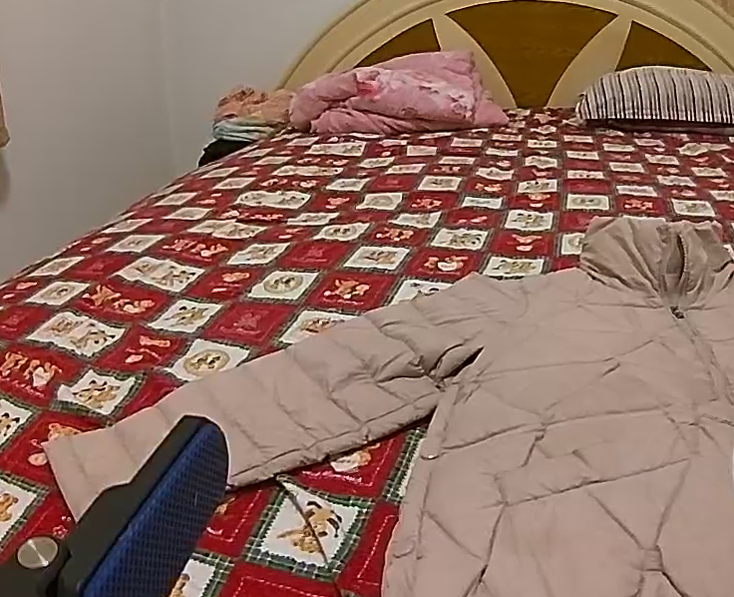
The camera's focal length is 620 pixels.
For this image, determine the depth of the spot at (x=157, y=86). In m, please. 2.29
Which sits closer to the camera, the spot at (x=284, y=221) or the spot at (x=623, y=94), in this frame? spot at (x=284, y=221)
Work out which of the spot at (x=387, y=116) and the spot at (x=274, y=258) is closer to the camera. spot at (x=274, y=258)
Checking: how far is the spot at (x=382, y=84) from my camera right now, in m? 1.62
How far are the spot at (x=387, y=116) and the spot at (x=157, y=86) from each other, in m? 1.19
